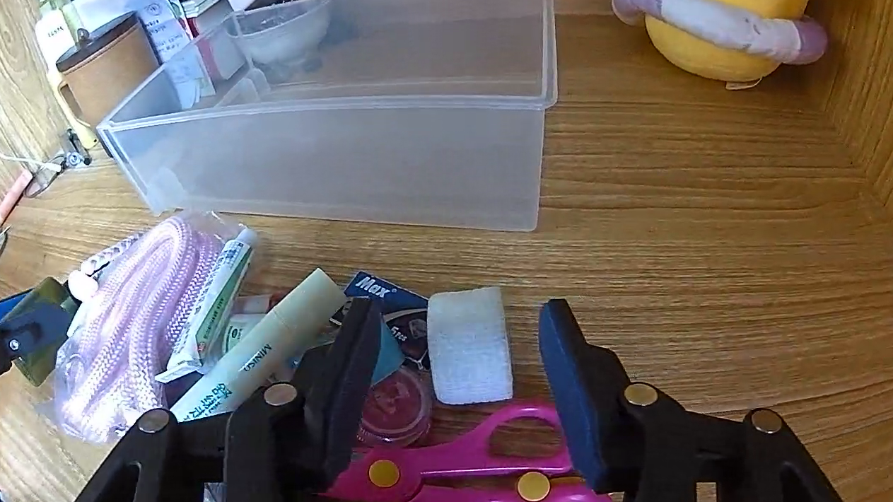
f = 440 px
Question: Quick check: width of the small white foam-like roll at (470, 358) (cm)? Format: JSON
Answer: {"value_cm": 2.4}

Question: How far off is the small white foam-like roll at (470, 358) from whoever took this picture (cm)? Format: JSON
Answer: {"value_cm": 12.6}

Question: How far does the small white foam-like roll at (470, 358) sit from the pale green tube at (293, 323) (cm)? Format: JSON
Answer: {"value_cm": 5.8}

